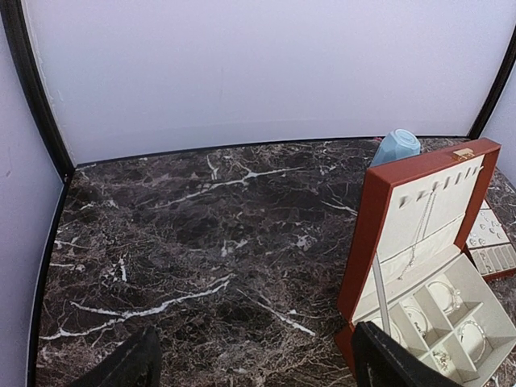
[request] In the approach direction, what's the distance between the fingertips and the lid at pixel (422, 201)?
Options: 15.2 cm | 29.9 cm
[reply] 15.2 cm
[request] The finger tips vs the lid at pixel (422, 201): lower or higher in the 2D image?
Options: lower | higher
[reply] lower
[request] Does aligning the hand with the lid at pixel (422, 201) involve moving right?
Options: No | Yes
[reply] Yes
